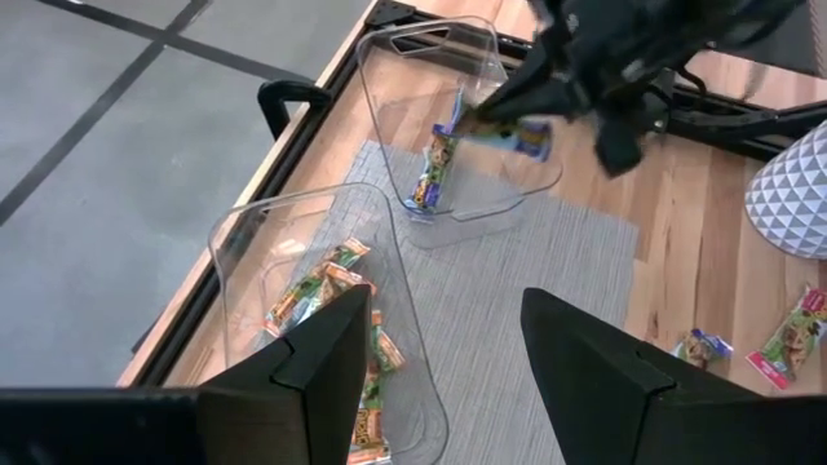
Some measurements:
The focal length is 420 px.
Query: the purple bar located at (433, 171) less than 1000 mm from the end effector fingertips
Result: Yep
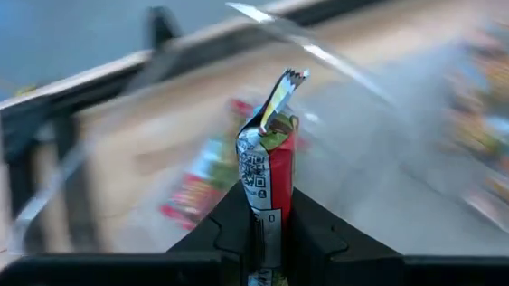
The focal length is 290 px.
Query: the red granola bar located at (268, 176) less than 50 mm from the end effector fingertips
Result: Yep
